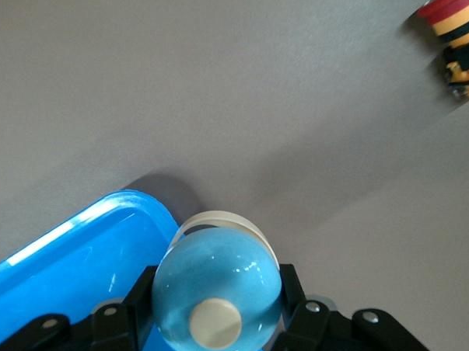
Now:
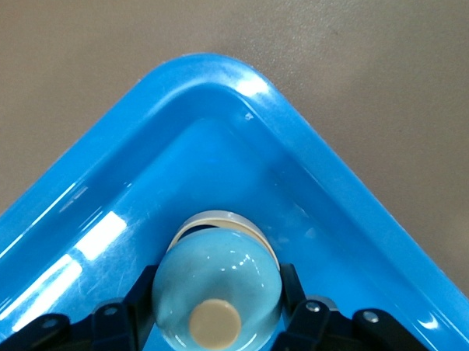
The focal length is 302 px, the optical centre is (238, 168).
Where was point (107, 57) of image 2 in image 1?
[90, 162]
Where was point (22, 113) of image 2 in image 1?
[36, 184]
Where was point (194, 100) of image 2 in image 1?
[127, 210]
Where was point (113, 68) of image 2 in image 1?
[92, 169]
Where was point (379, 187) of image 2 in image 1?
hidden
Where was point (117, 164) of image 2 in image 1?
[80, 235]
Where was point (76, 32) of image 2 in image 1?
[74, 144]
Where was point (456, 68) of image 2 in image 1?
[305, 211]
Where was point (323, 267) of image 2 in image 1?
hidden
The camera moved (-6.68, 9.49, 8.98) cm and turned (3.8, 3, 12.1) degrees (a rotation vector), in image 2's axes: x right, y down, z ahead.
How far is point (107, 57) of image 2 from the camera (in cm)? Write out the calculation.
Same point in image 1: (90, 162)
Lens distortion: small
With the camera's turn undone = (90, 162) rotated by (-3.8, -3, -12.1) degrees = (74, 216)
Shift in y = 216 - 57 = 159 px
Pixels from centre = 216 - 168 = 48 px
Depth = (focal length · move down - pixels from centre · move ahead) / shift = (302 · 9.49 - 48 · 8.98) / 159 = (2865.98 - 431.04) / 159 = 2434.94 / 159 = 15.3 cm
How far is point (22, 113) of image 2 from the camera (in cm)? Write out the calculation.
Same point in image 1: (36, 184)
Lens distortion: small
With the camera's turn undone = (36, 184) rotated by (-3.8, -3, -12.1) degrees = (21, 251)
Shift in y = 251 - 113 = 138 px
Pixels from centre = 251 - 168 = 83 px
Depth = (focal length · move down - pixels from centre · move ahead) / shift = (302 · 9.49 - 83 · 8.98) / 138 = (2865.98 - 745.34) / 138 = 2120.64 / 138 = 15.4 cm
